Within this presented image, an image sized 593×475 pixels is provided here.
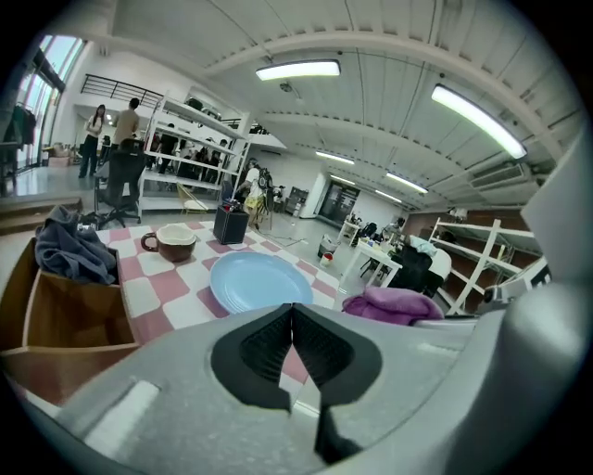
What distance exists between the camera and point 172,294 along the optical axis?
8.33 inches

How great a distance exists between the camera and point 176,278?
0.248m

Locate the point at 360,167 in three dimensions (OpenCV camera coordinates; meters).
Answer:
(2.261, -2.277, 4.131)

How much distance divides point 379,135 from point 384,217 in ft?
10.648

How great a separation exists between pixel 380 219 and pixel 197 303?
224.72 inches

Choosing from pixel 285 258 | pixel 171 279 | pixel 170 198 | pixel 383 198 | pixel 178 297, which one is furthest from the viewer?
pixel 383 198

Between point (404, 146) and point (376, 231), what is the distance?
3271 mm

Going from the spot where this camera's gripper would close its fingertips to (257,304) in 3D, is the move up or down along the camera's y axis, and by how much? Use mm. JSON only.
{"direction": "down", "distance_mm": 94}

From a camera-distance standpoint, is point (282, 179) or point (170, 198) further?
point (282, 179)

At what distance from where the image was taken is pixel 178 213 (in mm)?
2136

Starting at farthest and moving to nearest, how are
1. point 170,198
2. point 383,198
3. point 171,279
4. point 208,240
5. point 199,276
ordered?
point 383,198, point 170,198, point 208,240, point 199,276, point 171,279

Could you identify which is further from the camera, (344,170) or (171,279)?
(344,170)

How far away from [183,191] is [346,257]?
3392 millimetres

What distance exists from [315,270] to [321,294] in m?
0.136

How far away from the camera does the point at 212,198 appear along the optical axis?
321.9cm

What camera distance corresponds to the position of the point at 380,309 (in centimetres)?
13.4

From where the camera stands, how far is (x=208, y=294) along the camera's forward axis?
10.06 inches

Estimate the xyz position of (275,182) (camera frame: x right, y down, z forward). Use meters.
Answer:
(-0.684, -2.139, 5.372)

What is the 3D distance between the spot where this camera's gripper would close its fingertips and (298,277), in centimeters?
28.6

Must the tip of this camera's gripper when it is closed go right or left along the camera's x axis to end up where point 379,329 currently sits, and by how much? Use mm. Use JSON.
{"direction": "right", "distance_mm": 35}

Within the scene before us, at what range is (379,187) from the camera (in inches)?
179.90

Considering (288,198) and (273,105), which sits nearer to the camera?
(273,105)

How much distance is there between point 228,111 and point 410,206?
24.066 ft

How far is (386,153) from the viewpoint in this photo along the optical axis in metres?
2.742

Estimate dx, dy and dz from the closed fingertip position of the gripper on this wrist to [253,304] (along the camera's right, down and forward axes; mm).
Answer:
(-91, 92, 163)

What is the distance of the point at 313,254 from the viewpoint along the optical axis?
2.876 meters

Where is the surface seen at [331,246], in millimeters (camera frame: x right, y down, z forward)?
(724, 197, 2585)
